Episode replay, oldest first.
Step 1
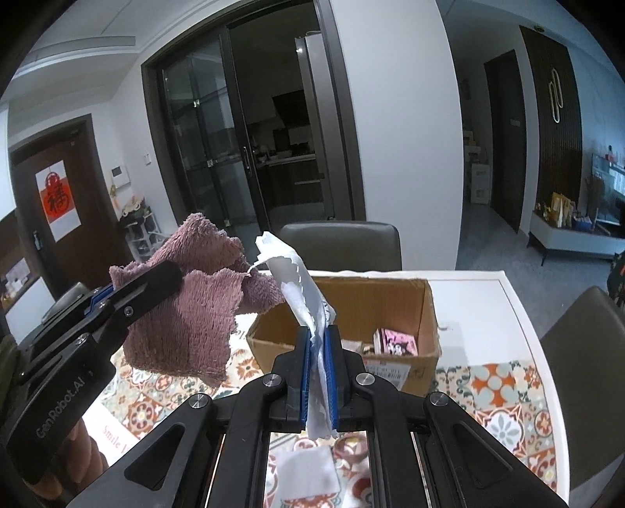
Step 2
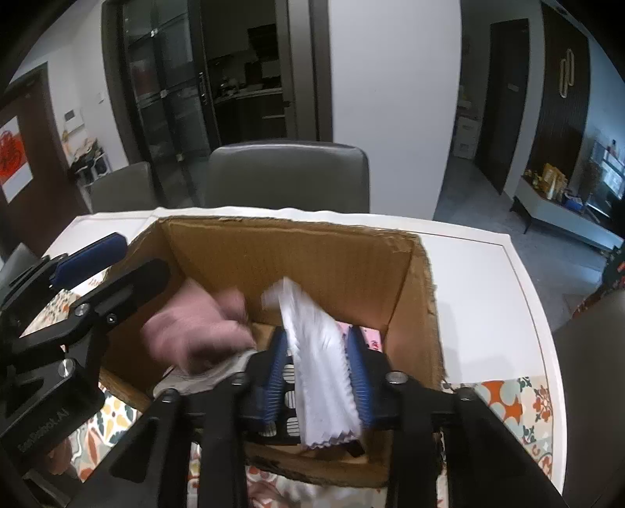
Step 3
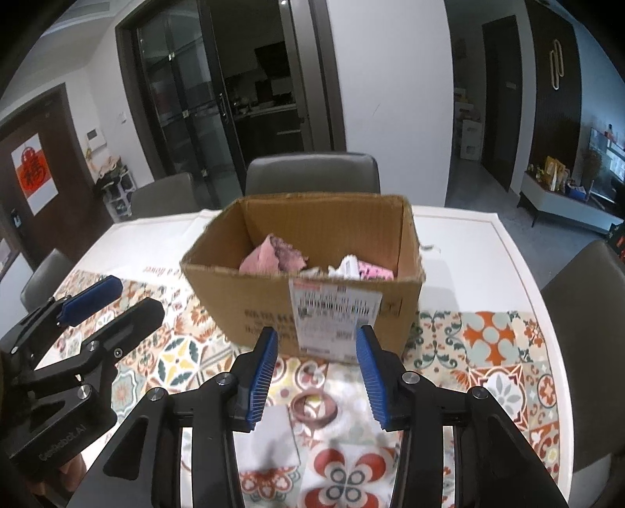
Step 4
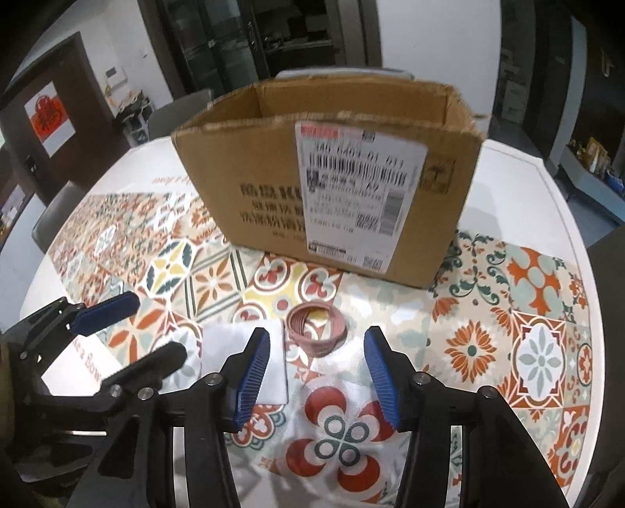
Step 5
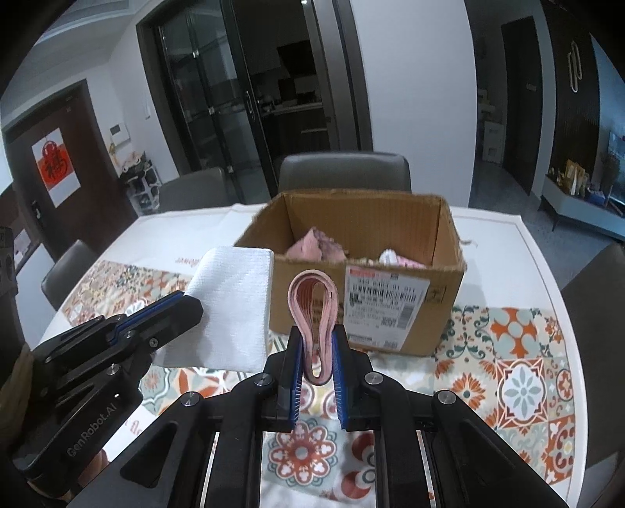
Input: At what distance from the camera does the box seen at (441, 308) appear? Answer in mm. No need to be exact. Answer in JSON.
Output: {"result_mm": 200}
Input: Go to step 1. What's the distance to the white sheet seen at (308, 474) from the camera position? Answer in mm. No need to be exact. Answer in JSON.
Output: {"result_mm": 239}
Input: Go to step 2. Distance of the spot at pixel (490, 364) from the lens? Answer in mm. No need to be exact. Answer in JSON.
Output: {"result_mm": 218}
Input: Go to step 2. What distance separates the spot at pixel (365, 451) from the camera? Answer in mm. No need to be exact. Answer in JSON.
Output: {"result_mm": 169}
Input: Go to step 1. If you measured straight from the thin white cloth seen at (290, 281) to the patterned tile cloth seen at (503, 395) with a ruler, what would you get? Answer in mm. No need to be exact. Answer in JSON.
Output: {"result_mm": 400}
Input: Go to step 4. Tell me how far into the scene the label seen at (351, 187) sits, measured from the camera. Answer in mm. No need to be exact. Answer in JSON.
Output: {"result_mm": 143}
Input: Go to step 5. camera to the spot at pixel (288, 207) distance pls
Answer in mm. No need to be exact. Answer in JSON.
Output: {"result_mm": 353}
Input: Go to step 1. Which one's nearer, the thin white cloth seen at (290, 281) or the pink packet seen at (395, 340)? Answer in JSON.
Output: {"result": "thin white cloth"}
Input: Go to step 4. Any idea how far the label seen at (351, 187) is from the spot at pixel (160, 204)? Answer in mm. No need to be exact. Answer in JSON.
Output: {"result_mm": 398}
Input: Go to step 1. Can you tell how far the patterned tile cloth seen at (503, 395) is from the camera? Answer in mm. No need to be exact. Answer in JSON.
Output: {"result_mm": 262}
